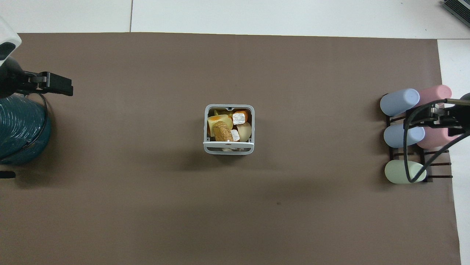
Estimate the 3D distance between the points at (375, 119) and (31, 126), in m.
1.137
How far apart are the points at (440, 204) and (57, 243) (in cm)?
127.7
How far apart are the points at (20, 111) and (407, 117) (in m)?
1.008
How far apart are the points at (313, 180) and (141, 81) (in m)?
0.696
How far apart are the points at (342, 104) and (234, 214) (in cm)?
53.8
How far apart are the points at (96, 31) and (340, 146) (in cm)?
98.1
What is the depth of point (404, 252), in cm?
82.8
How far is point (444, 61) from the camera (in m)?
0.926
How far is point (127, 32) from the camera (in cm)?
92.5
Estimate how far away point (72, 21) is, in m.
0.936
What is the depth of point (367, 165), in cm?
86.4
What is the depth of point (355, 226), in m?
0.845
